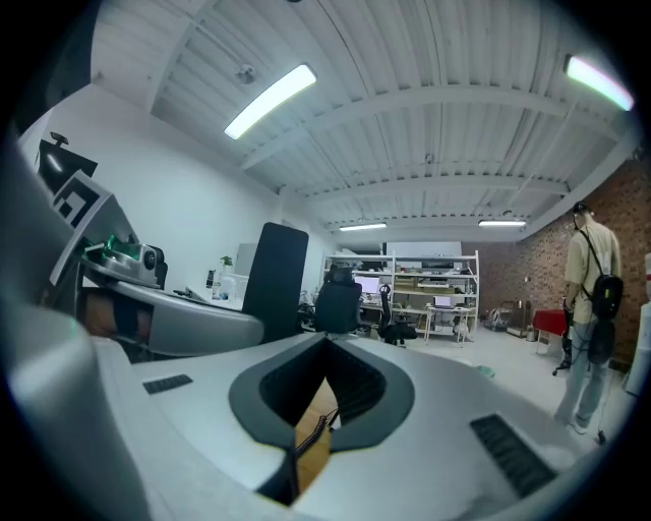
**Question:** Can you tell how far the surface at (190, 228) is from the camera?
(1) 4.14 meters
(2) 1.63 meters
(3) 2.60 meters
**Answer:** 2

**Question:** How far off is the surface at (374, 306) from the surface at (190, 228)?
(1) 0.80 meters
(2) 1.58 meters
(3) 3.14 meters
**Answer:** 3

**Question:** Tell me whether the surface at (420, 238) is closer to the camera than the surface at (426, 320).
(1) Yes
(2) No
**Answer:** 2

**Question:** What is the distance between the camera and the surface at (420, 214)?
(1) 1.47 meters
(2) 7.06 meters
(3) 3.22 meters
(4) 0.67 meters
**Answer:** 3

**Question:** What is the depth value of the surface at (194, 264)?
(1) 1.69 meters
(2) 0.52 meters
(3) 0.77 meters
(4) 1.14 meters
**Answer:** 1

